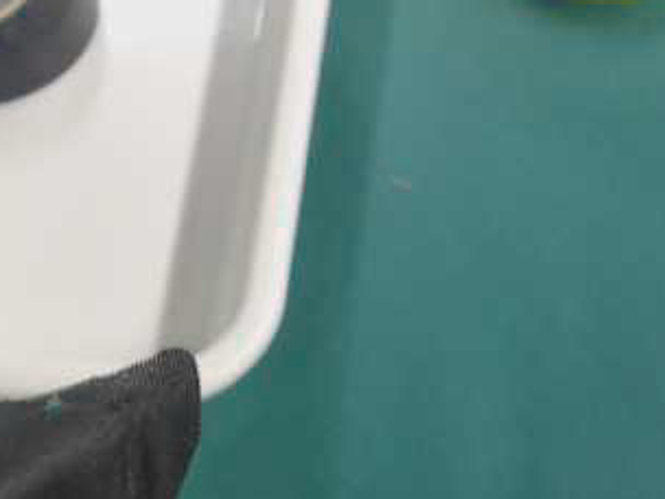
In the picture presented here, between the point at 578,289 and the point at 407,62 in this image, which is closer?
the point at 578,289

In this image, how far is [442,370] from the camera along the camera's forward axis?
0.386 meters

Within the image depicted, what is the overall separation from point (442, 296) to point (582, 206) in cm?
5.1

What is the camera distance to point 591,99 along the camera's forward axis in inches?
16.79

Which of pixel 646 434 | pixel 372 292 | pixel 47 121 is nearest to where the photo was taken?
pixel 646 434

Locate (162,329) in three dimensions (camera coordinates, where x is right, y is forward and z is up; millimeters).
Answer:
(-48, 398, -23)

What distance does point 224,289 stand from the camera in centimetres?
39.5

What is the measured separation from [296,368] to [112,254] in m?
0.066

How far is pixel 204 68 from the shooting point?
0.441 metres

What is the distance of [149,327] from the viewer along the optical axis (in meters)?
0.399

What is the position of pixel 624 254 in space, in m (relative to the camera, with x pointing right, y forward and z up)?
(0.085, 0.400, -0.001)

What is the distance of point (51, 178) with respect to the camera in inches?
16.74

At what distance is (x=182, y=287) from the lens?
404 millimetres

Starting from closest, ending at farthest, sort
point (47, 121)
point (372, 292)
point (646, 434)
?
point (646, 434)
point (372, 292)
point (47, 121)

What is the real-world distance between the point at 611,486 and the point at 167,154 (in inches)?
6.53

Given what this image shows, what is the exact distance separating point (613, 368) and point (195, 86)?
156mm

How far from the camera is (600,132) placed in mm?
420

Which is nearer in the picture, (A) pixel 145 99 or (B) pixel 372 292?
(B) pixel 372 292

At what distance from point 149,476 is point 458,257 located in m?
0.263

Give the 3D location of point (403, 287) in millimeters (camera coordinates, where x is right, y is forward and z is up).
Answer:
(20, 400, -11)

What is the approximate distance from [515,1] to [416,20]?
3.2 centimetres

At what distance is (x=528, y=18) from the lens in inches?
17.44
